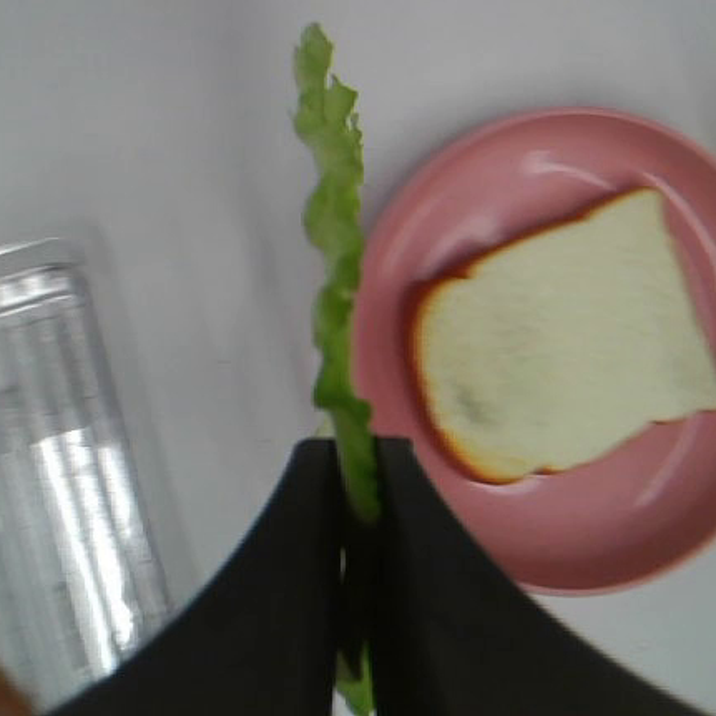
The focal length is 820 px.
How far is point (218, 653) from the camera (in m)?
0.07
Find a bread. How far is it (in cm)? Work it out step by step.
Position in the image: (559, 343)
Edge pixels: (422, 401), (686, 295)
Span in pixels = √((686 - 422)² + (401 - 295)²) = 284 px
Physical span ≈ 12.9 cm
Distance = focal length · physical span / span in pixels = 820 · 12.9 / 284 = 37.2 cm
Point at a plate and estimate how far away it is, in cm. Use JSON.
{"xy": [603, 525], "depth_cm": 36.7}
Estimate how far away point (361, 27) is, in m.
0.37
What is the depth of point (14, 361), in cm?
33.6
